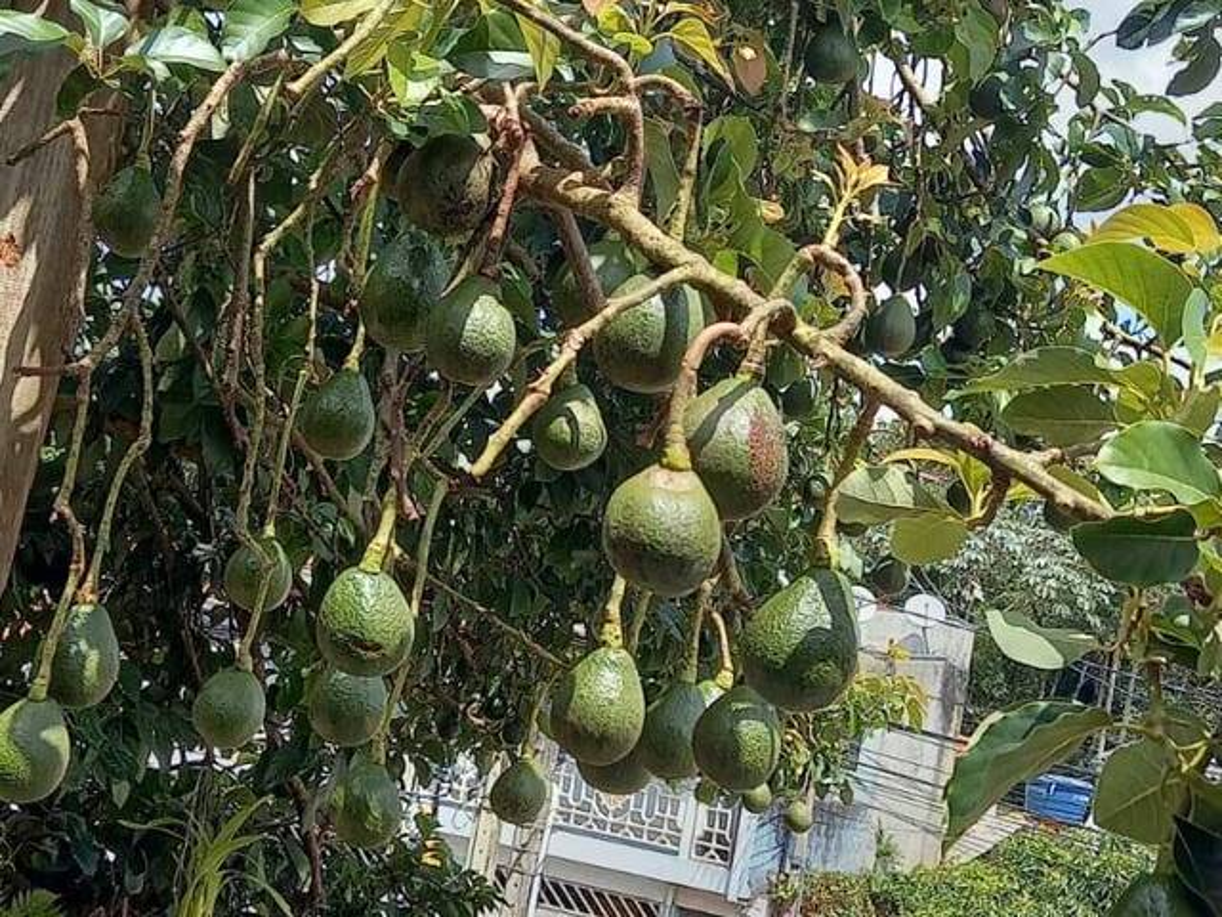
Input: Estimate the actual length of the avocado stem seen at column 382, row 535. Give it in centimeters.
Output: 6.5 cm.
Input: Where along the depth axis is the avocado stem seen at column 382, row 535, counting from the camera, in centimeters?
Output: 176.3 cm.
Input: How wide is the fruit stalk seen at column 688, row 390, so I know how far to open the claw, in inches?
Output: 0.6 in.
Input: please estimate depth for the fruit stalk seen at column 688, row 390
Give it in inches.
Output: 63.7 in.
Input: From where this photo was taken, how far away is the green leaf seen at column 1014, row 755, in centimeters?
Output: 166.3 cm.
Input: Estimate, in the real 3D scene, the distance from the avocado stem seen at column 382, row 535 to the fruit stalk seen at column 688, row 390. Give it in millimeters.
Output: 290 mm.
